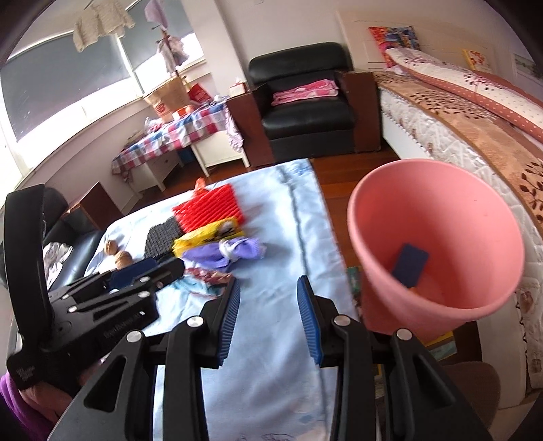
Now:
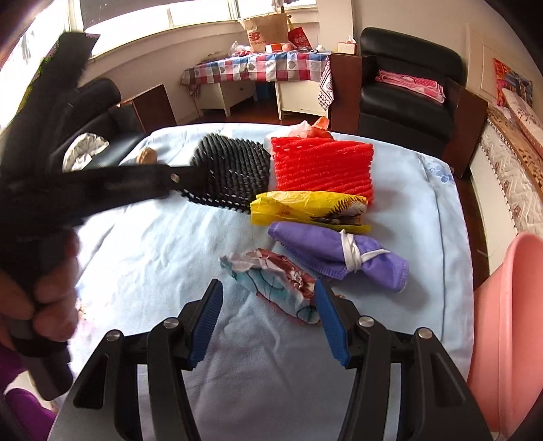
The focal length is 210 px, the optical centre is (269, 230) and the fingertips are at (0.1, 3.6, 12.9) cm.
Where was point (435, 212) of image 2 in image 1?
[290, 199]
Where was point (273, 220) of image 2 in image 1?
[184, 250]
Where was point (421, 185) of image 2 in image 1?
[279, 187]
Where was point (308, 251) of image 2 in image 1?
[204, 258]
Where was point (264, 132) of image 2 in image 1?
[177, 203]
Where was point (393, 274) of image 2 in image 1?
[251, 249]
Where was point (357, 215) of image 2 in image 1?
[231, 228]
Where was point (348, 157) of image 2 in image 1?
[218, 198]
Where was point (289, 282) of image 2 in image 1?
[197, 277]
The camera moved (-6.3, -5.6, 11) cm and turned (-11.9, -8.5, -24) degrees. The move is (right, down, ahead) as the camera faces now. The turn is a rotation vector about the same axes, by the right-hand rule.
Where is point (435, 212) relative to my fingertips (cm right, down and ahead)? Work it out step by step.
Match in image 1: (290, 199)
Lens distortion: too large to triangulate
Depth by eye ≈ 15.2 cm
Right of the camera ≈ 15.8 cm
Down from the camera ≈ -1.8 cm
Offset = (right, down, depth) - fingertips = (15.8, -1.8, 15.2) - (0.1, 3.6, 12.9) = (15.7, -5.4, 2.3) cm
Is that point where the fingertips would close? no
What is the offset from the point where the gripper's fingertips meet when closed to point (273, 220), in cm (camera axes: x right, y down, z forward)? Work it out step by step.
Match in image 1: (184, 250)
Lens distortion: too large to triangulate
Depth by eye ≈ 15.3 cm
Right of the camera = (x - centre x) × depth / focal length = (273 - 269) × 15.3 / 210 = 0.3 cm
Down from the camera = (y - centre y) × depth / focal length = (220 - 230) × 15.3 / 210 = -0.7 cm
Offset = (right, down, depth) - fingertips = (0.3, -0.7, 15.3) - (0.1, 3.6, 12.9) = (0.2, -4.3, 2.4) cm
Is that point where the fingertips would close? no
